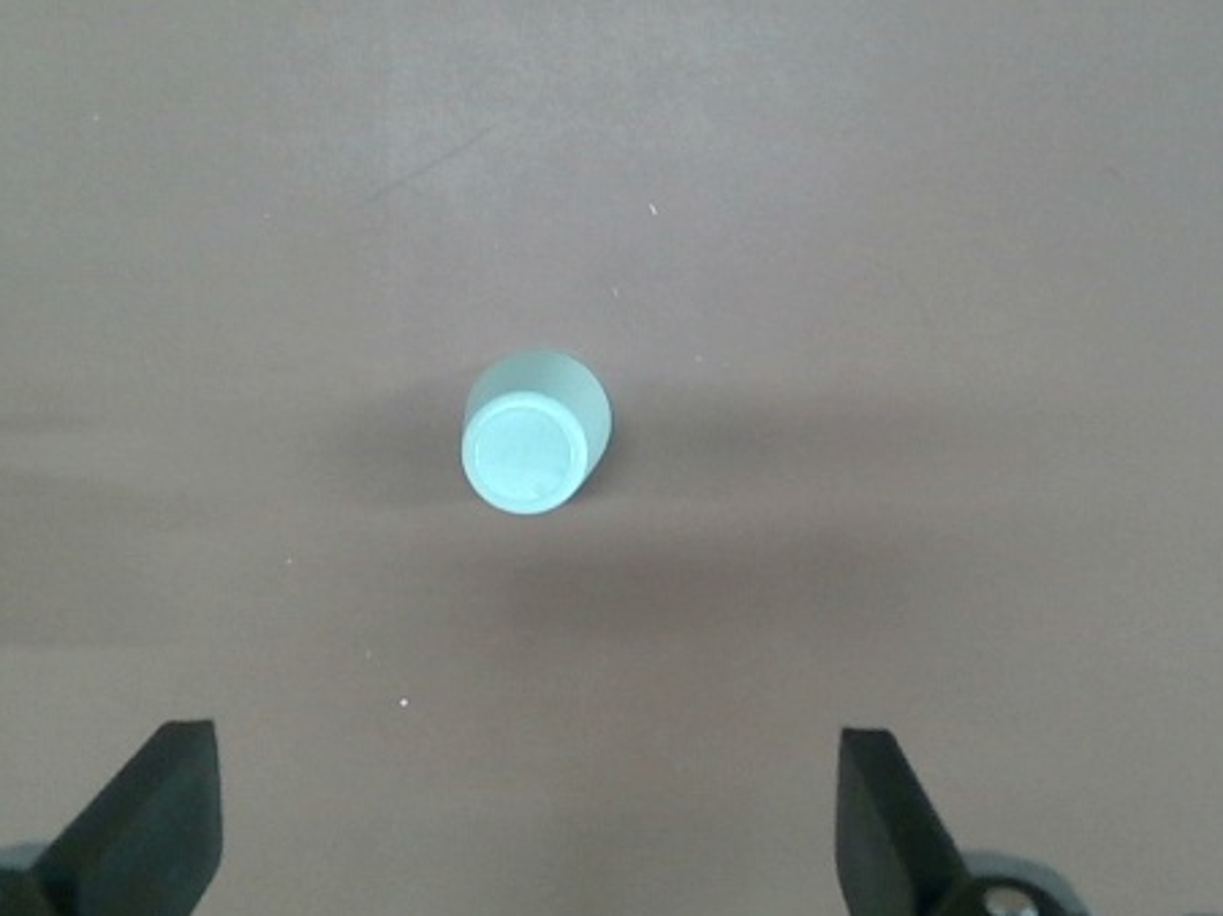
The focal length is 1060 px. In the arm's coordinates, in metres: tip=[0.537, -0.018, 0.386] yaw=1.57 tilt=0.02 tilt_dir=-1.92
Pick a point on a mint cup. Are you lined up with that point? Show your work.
Mint cup: pixel (534, 430)
Spot straight below the gripper: (594, 419)
Offset right in the image ≈ -0.026 m
Offset up in the image ≈ 0.000 m
Image right, in the arm's axes = (cos(yaw), sin(yaw)) = (cos(1.57), sin(1.57)) = (0.001, 1.000)
Image up, in the arm's axes = (-sin(yaw), cos(yaw)) = (-1.000, 0.001)
Move = offset right * image right + offset up * image up = -0.026 * (0.001, 1.000) + 0.000 * (-1.000, 0.001) = (0.000, -0.026) m
Target = tip + move = (0.537, -0.018) + (0.000, -0.026) = (0.537, -0.044) m
Length of the move = sqrt(0.000^2 + (-0.026)^2) = 0.026 m
Lined up (within 0.02 m)? 0.026 >= 0.02, so no
